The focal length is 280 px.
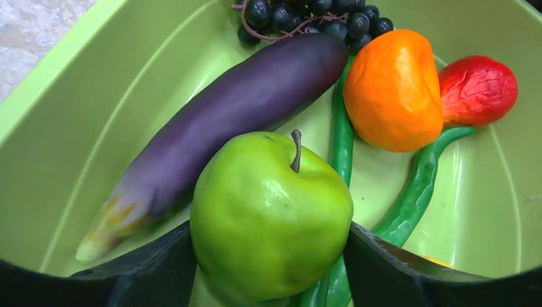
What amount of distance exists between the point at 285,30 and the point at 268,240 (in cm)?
16.1

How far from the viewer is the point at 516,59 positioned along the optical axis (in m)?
0.23

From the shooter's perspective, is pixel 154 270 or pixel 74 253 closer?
pixel 154 270

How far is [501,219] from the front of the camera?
0.20 meters

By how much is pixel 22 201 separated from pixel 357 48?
0.23 meters

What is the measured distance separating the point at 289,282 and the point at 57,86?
0.11 m

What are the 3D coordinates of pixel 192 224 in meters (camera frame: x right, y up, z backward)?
(-0.035, -0.028, -0.115)

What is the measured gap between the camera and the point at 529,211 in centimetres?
18.8

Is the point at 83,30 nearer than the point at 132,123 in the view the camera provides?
Yes

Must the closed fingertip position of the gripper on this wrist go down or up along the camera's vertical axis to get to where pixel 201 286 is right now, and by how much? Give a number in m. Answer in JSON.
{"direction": "down", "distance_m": 0.039}

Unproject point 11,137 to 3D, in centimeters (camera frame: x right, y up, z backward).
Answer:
(-8.7, 0.7, -9.1)

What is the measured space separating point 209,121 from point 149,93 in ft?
0.13

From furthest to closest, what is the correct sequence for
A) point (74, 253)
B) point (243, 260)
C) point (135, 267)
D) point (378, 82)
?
point (378, 82) → point (74, 253) → point (243, 260) → point (135, 267)

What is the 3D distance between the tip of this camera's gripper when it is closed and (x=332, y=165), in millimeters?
69

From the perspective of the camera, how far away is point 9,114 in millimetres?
91

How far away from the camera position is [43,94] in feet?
0.32

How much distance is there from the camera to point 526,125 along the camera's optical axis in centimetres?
21.5

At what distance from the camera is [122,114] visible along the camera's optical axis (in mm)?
143

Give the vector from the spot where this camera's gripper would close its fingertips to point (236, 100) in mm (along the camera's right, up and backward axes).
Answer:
(-20, 68, -11)

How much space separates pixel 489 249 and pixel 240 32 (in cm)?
23.8

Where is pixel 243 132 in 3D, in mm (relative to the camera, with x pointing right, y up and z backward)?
(-19, 14, -160)

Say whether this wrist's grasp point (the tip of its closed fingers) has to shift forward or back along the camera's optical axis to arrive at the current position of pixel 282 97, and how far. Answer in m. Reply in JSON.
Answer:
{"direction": "forward", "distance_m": 0.021}

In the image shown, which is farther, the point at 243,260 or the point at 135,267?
the point at 243,260

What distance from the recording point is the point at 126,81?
138 mm

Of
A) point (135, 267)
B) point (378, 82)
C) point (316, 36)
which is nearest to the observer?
point (135, 267)

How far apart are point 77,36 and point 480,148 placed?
0.953ft

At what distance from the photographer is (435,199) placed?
0.736ft
